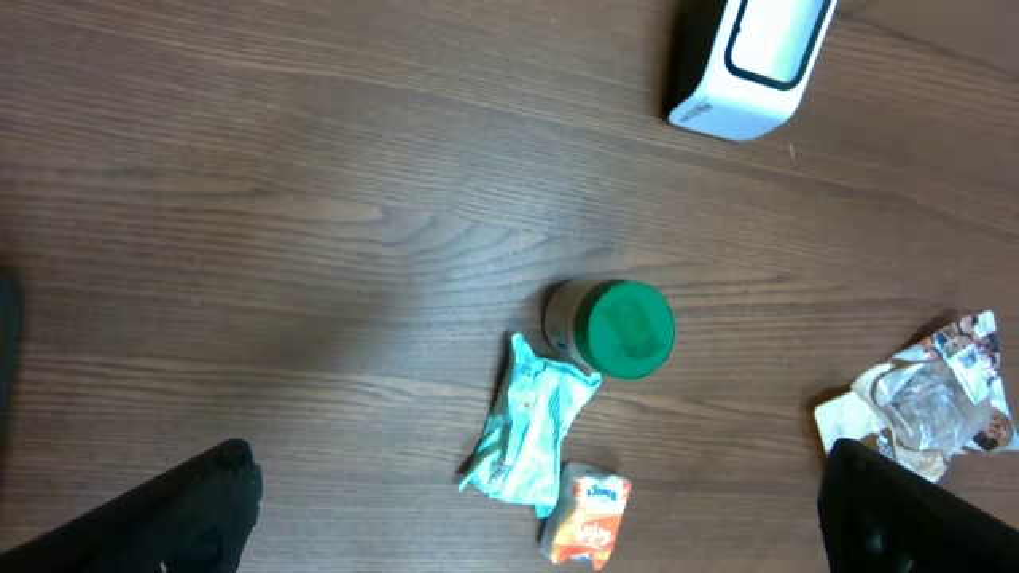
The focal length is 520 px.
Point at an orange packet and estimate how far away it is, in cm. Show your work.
Location: (585, 519)
Edges: (554, 508), (618, 529)
Apparent span = sqrt((618 - 554)**2 + (529 - 508)**2) = 67 px
Real span ~ 5.3 cm
Depth = focal length * real span / apparent span = 520 * 5.3 / 67 = 41.1 cm
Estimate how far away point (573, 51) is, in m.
0.41
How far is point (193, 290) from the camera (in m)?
0.34
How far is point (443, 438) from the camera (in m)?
0.39
